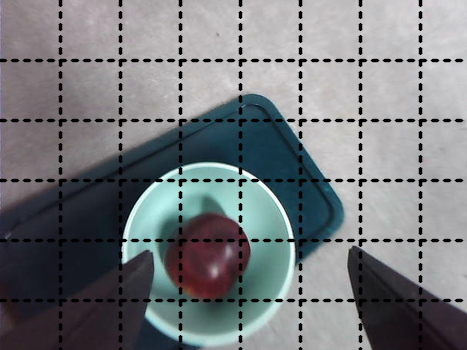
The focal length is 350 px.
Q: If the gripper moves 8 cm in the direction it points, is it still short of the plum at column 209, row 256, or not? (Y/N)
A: Y
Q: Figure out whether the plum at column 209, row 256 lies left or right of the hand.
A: left
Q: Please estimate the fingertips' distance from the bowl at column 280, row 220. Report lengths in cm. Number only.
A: 15.2
